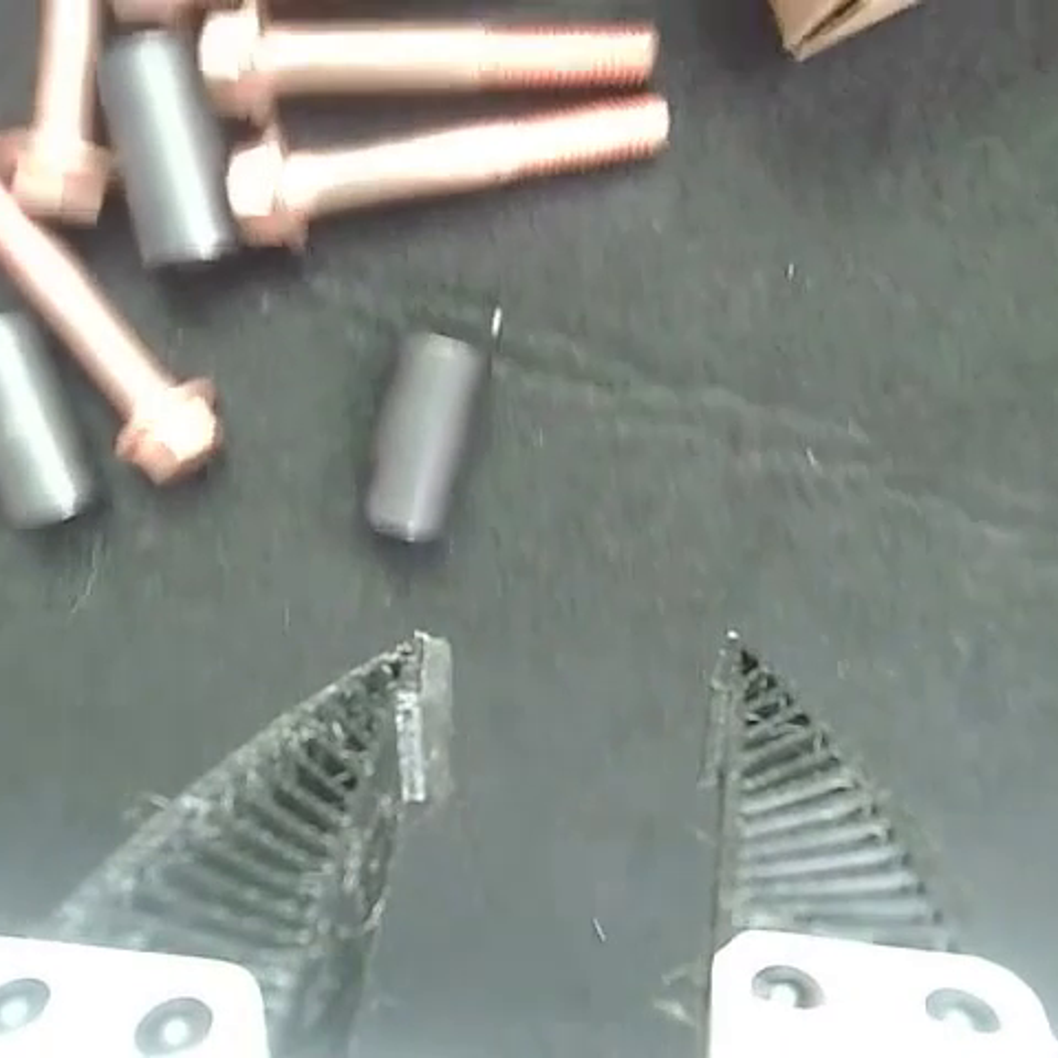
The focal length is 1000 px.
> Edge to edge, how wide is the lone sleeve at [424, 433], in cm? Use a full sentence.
The estimated width of the lone sleeve at [424, 433] is 2 cm.
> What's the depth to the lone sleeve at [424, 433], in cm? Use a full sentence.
The lone sleeve at [424, 433] has a depth from the camera of 19 cm.
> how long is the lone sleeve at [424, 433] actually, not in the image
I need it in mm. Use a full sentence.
The estimated length of the lone sleeve at [424, 433] is 41 mm.
